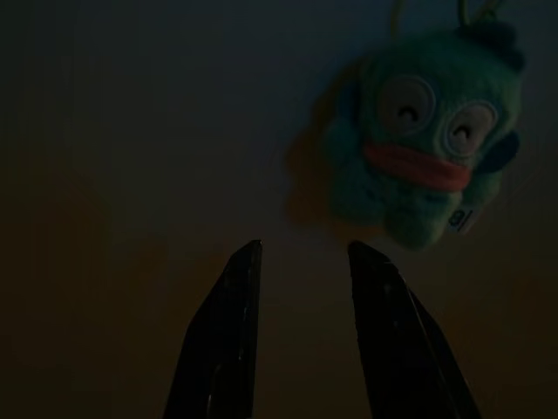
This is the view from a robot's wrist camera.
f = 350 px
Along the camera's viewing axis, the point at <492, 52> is 14.0 centimeters out.
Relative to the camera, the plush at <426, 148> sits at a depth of 14.9 centimeters.
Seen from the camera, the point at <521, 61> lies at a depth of 14.2 centimeters.
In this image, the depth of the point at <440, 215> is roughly 16.3 centimeters.
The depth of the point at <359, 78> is 16.1 centimeters.
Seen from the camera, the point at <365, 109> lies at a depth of 15.8 centimeters.
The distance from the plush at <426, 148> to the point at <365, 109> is 3.2 centimeters.
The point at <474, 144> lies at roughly 14.8 centimeters from the camera.
